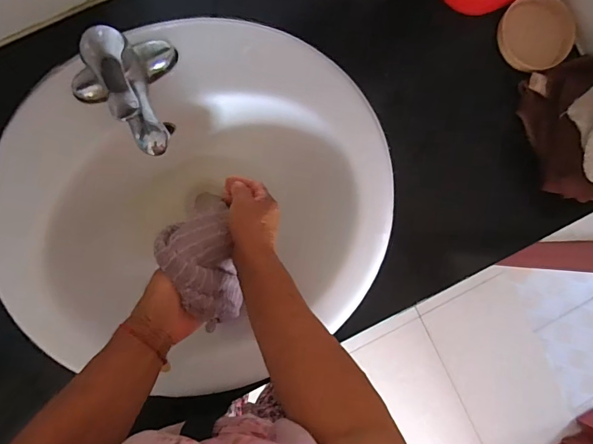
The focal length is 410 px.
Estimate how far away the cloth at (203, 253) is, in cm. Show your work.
Endpoints: (195, 198), (216, 325)
Actual size ≈ 14.3 cm
Size in pixels = √((216 - 195)² + (325 - 198)²) = 129 px
Depth = focal length × actual size / size in pixels = 410 × 14.3 / 129 = 45.4 cm
